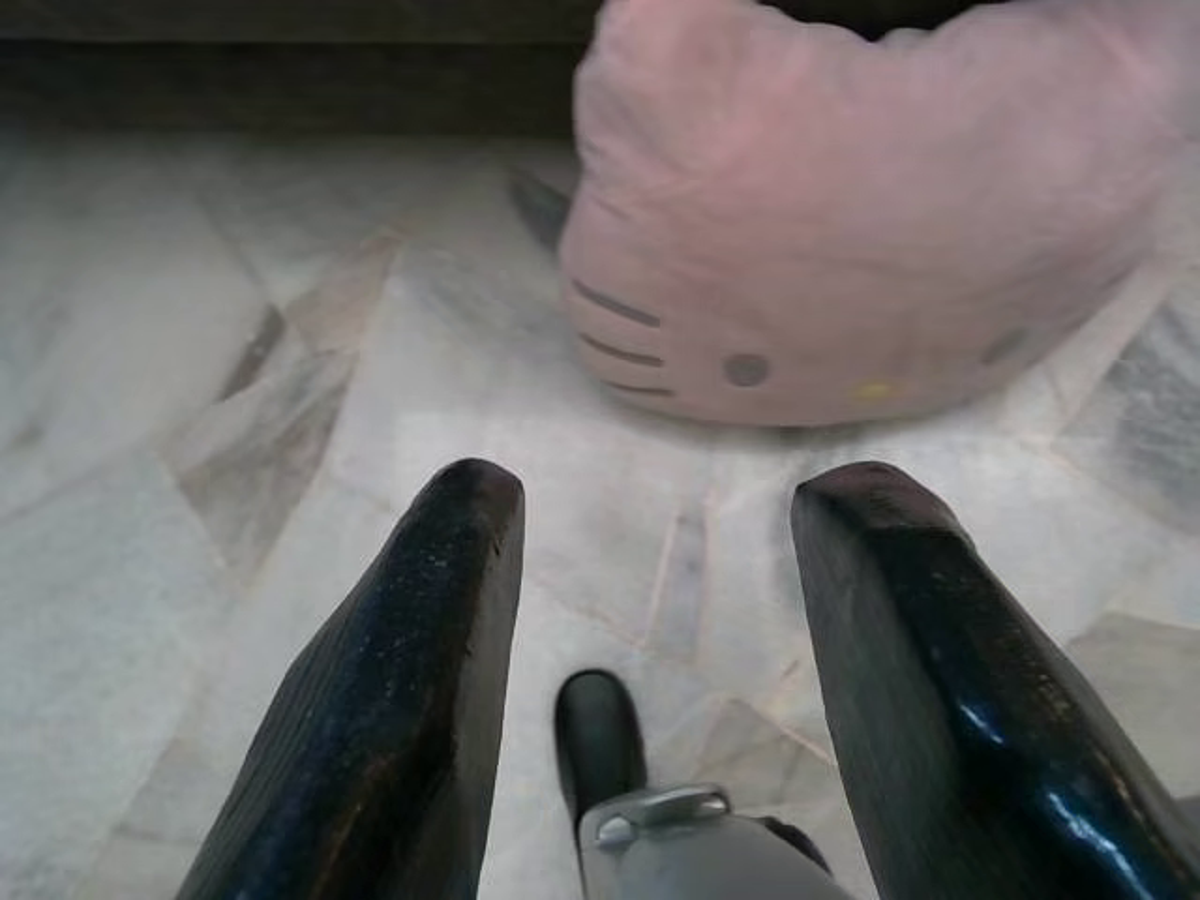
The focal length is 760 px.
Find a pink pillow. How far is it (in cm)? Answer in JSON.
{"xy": [865, 209], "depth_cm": 42.5}
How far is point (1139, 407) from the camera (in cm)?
66.8
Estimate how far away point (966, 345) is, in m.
0.523
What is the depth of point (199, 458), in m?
0.695
